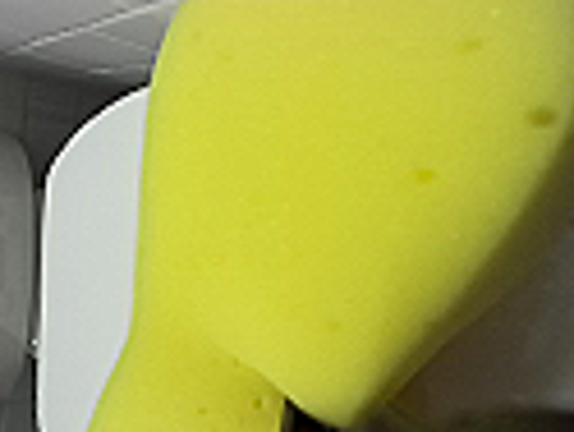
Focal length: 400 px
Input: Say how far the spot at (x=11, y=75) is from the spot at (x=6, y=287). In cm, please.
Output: About 32.3 centimetres, straight-line.
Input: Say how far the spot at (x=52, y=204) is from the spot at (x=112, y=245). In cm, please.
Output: About 10.8 centimetres, straight-line.
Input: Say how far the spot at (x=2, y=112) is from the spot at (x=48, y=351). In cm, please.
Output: About 39.4 centimetres, straight-line.
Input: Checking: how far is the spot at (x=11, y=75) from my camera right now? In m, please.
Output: It's roughly 0.558 metres from the lens.
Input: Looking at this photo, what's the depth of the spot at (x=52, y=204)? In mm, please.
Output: Roughly 350 millimetres.
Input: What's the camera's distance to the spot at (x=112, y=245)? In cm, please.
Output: Approximately 29.0 centimetres.
